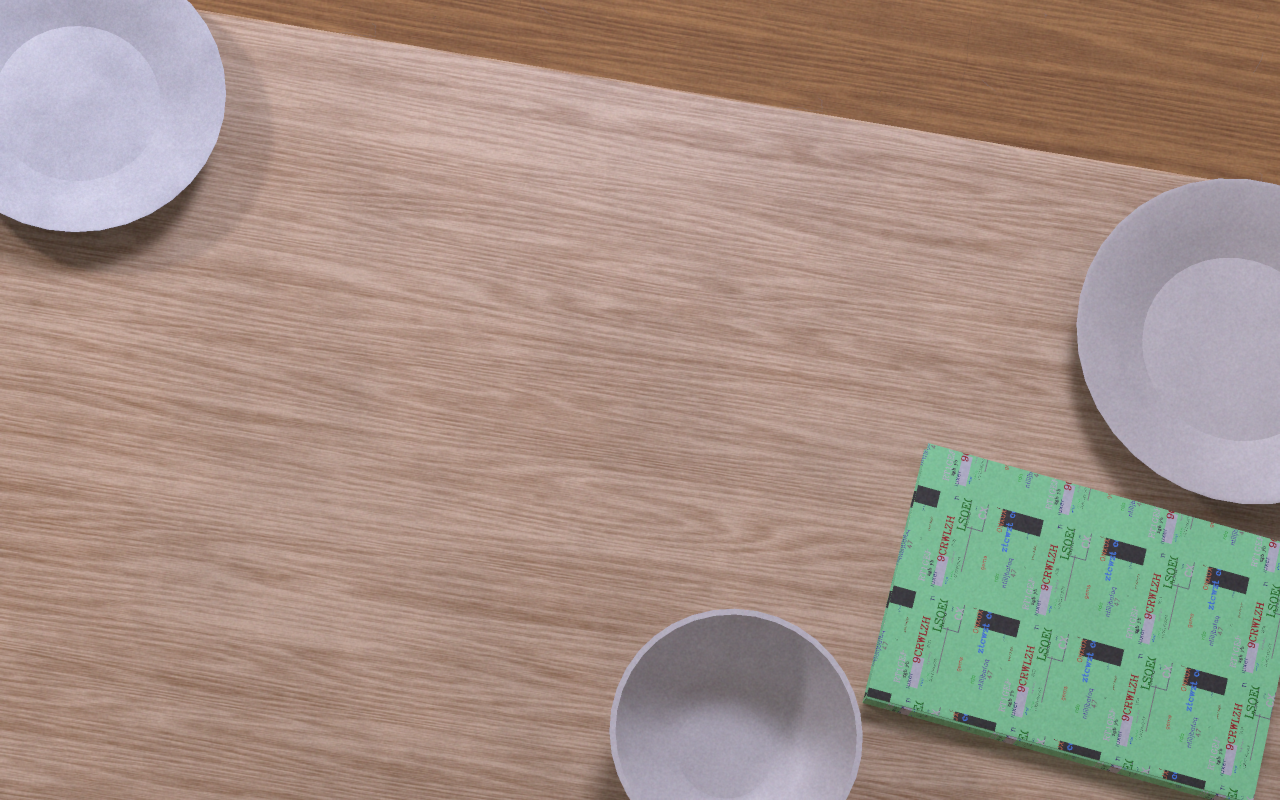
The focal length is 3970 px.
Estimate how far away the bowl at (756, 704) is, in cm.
200.1
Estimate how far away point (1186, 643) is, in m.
2.061
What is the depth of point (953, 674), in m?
2.043
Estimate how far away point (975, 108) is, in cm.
284.3
